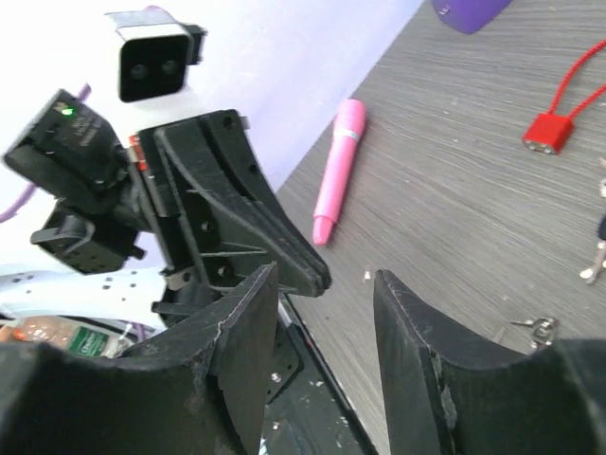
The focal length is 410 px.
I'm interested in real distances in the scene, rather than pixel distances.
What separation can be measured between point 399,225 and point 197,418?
0.426m

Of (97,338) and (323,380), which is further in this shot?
(97,338)

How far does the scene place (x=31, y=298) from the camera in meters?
0.469

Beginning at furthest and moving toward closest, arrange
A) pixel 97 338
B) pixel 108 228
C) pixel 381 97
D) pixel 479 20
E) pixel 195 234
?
pixel 97 338
pixel 381 97
pixel 479 20
pixel 108 228
pixel 195 234

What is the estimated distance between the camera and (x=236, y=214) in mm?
221

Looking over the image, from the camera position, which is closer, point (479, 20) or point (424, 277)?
point (424, 277)

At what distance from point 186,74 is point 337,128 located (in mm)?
387

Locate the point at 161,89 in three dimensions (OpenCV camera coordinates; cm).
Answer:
(-8.0, -7.9, 23.8)

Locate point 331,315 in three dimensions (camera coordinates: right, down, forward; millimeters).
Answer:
(35, 103, 482)

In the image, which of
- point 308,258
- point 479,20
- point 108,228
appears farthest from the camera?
point 479,20

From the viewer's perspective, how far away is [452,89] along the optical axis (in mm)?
517

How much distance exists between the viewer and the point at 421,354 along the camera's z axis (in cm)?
7.2

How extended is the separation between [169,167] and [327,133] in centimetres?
51.1

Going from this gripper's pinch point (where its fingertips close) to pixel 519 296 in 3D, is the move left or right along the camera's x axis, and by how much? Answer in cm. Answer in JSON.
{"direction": "right", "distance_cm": 17.2}

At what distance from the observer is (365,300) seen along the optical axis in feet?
1.487

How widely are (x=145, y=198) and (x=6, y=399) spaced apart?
22.5 cm

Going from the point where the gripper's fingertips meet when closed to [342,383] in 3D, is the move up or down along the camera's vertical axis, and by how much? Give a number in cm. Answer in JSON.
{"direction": "down", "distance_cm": 14.4}

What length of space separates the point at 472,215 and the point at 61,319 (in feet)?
2.433

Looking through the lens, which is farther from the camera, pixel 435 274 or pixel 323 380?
pixel 323 380

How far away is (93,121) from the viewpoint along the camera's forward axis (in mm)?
282

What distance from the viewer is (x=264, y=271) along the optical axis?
0.138m

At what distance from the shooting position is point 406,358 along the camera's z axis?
0.085 m

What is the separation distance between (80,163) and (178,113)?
0.083 meters

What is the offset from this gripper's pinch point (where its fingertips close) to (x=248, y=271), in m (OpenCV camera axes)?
(-0.038, 0.008, 0.090)

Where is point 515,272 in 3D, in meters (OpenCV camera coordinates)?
(0.182, 0.038, 0.337)

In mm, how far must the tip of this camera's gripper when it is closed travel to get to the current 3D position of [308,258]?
69

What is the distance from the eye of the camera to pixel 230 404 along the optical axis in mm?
87
